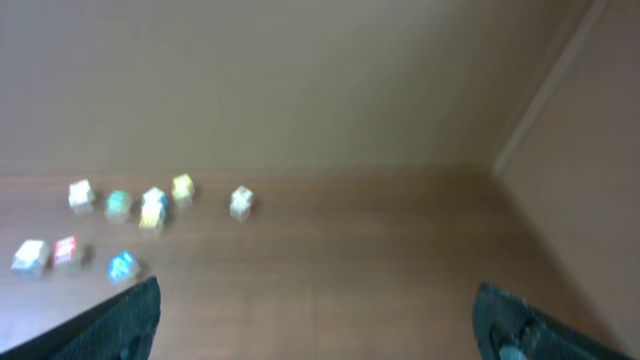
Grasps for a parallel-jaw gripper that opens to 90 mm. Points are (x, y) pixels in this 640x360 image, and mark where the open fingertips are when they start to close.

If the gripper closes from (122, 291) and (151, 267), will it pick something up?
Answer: No

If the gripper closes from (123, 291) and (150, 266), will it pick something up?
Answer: No

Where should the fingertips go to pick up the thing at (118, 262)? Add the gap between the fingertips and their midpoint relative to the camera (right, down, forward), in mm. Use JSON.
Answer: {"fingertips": [[110, 280], [143, 260]], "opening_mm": 54, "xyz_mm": [-311, 149, 528]}

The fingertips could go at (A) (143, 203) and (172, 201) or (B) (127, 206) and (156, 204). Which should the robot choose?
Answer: A

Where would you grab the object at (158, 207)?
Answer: [[138, 217], [173, 209]]

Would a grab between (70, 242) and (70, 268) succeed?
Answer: Yes

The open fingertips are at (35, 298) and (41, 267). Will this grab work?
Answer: No

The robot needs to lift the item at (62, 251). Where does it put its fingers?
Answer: [[55, 259], [90, 248]]

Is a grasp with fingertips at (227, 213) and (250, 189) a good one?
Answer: Yes

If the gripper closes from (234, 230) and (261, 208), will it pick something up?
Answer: No

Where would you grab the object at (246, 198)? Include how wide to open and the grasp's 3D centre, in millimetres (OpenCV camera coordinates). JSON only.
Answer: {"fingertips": [[233, 216], [254, 191]], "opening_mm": 77, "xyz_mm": [-144, 49, 650]}

